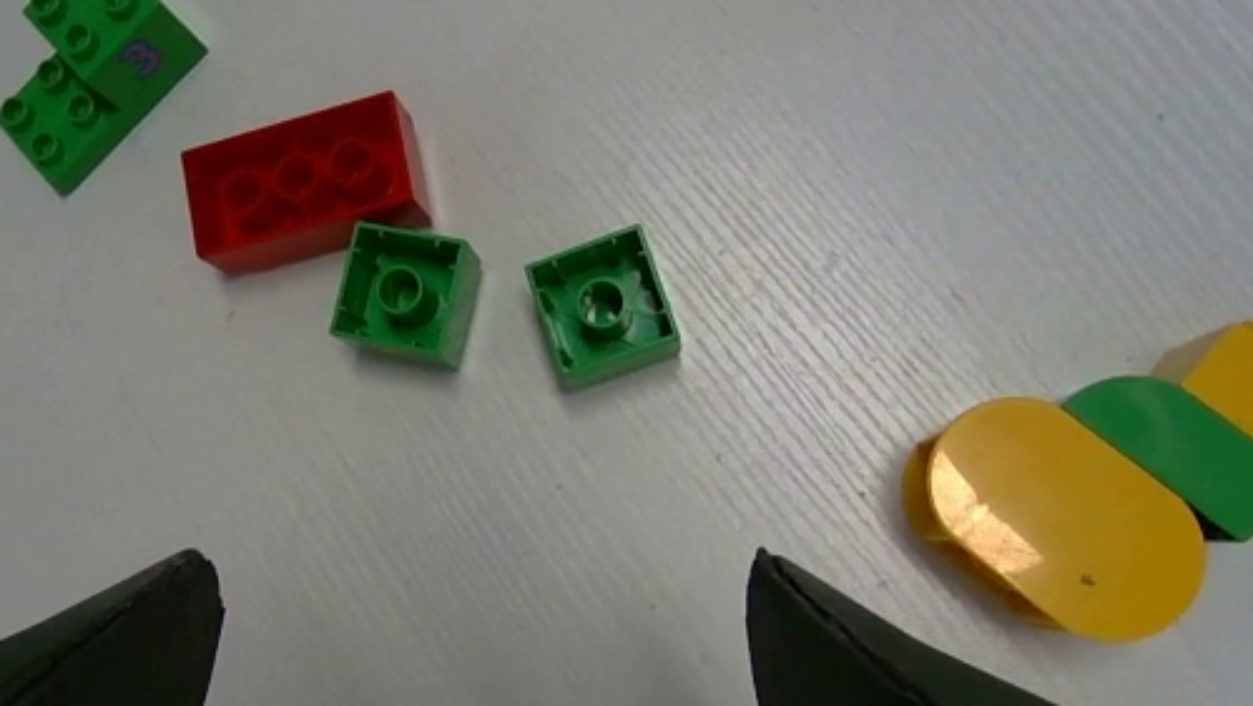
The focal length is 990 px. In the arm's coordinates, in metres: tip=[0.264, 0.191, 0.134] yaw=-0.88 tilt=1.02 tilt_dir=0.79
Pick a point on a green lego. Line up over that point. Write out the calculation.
Green lego: pixel (608, 325)
Spot straight below the gripper: (575, 582)
Gap right in the picture ≈ 0.011 m
Gap up in the picture ≈ 0.065 m
Picture right, in the arm's axes = (cos(yaw), sin(yaw)) = (cos(-0.88), sin(-0.88)) = (0.637, -0.771)
Picture up, in the arm's axes = (-sin(yaw), cos(yaw)) = (0.771, 0.637)
Move = gap right × picture right + gap up × picture up = 0.011 × (0.637, -0.771) + 0.065 × (0.771, 0.637) = (0.057, 0.033) m
New position = tip + move = (0.264, 0.191) + (0.057, 0.033) = (0.321, 0.224) m
Distance to move = √(0.057² + 0.033²) = 0.066 m
Lined up before the move (within 0.02 m)? 0.066 ≥ 0.02, so no
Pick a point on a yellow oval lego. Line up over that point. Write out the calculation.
Yellow oval lego: pixel (1093, 551)
Spot straight below the gripper: (575, 582)
Gap right in the picture ≈ 0.119 m
Gap up in the picture ≈ 0.006 m
Picture right, in the arm's axes = (cos(yaw), sin(yaw)) = (cos(-0.88), sin(-0.88)) = (0.637, -0.771)
Picture up, in the arm's axes = (-sin(yaw), cos(yaw)) = (0.771, 0.637)
Move = gap right × picture right + gap up × picture up = 0.119 × (0.637, -0.771) + 0.006 × (0.771, 0.637) = (0.080, -0.088) m
New position = tip + move = (0.264, 0.191) + (0.080, -0.088) = (0.344, 0.103) m
Distance to move = √(0.080² + (-0.088)²) = 0.119 m
Lined up before the move (within 0.02 m)? 0.119 ≥ 0.02, so no
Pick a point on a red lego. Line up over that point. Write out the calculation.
Red lego: pixel (279, 194)
Spot straight below the gripper: (575, 582)
Gap right in the picture ≈ -0.079 m
Gap up in the picture ≈ 0.105 m
Picture right, in the arm's axes = (cos(yaw), sin(yaw)) = (cos(-0.88), sin(-0.88)) = (0.637, -0.771)
Picture up, in the arm's axes = (-sin(yaw), cos(yaw)) = (0.771, 0.637)
Move = gap right × picture right + gap up × picture up = -0.079 × (0.637, -0.771) + 0.105 × (0.771, 0.637) = (0.031, 0.128) m
New position = tip + move = (0.264, 0.191) + (0.031, 0.128) = (0.295, 0.319) m
Distance to move = √(0.031² + 0.128²) = 0.132 m
Lined up before the move (within 0.02 m)? 0.132 ≥ 0.02, so no
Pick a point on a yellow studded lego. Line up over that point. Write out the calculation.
Yellow studded lego: pixel (1239, 370)
Spot straight below the gripper: (575, 582)
Gap right in the picture ≈ 0.152 m
Gap up in the picture ≈ 0.047 m
Picture right, in the arm's axes = (cos(yaw), sin(yaw)) = (cos(-0.88), sin(-0.88)) = (0.637, -0.771)
Picture up, in the arm's axes = (-sin(yaw), cos(yaw)) = (0.771, 0.637)
Move = gap right × picture right + gap up × picture up = 0.152 × (0.637, -0.771) + 0.047 × (0.771, 0.637) = (0.133, -0.087) m
New position = tip + move = (0.264, 0.191) + (0.133, -0.087) = (0.397, 0.104) m
Distance to move = √(0.133² + (-0.087)²) = 0.159 m
Lined up before the move (within 0.02 m)? 0.159 ≥ 0.02, so no
